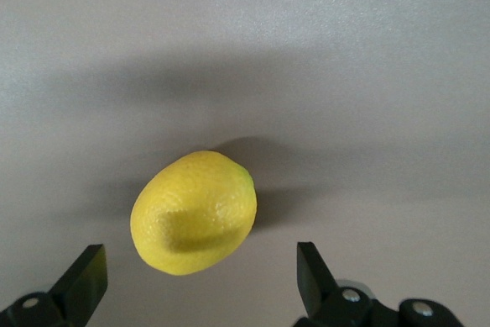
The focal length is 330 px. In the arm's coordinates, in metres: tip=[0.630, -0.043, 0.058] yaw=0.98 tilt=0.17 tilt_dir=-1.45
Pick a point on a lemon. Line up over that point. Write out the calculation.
Lemon: pixel (192, 216)
Spot straight below the gripper: (204, 240)
Offset right in the picture ~ -0.006 m
Offset up in the picture ~ 0.013 m
Picture right, in the arm's axes = (cos(yaw), sin(yaw)) = (cos(0.98), sin(0.98)) = (0.557, 0.830)
Picture up, in the arm's axes = (-sin(yaw), cos(yaw)) = (-0.830, 0.557)
Move = offset right * picture right + offset up * picture up = -0.006 * (0.557, 0.830) + 0.013 * (-0.830, 0.557) = (-0.014, 0.002) m
Goal = tip + move = (0.630, -0.043) + (-0.014, 0.002) = (0.616, -0.041) m
Length of the move = sqrt((-0.014)**2 + 0.002**2) = 0.014 m
Lined up before the move (within 0.02 m)? 0.014 < 0.02, so yes
